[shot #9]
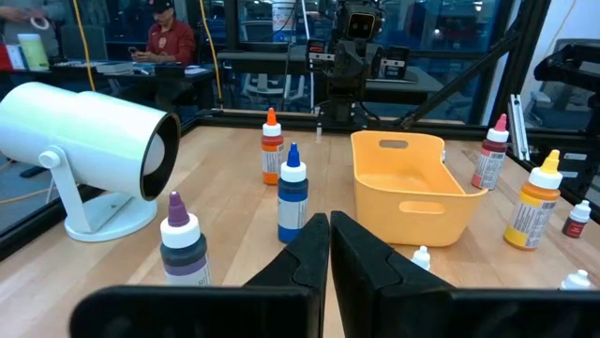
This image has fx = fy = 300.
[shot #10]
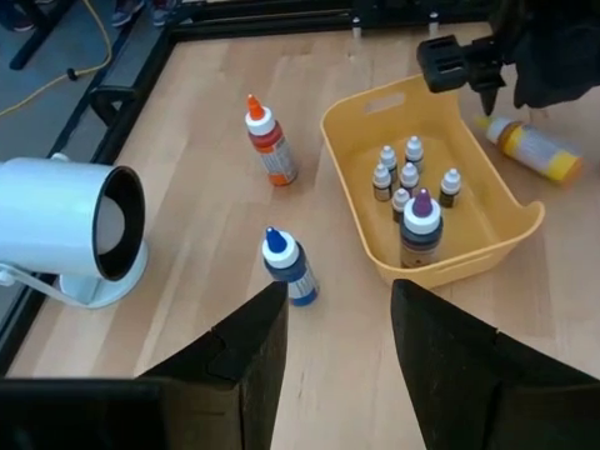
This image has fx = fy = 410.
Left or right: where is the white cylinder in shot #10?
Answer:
left
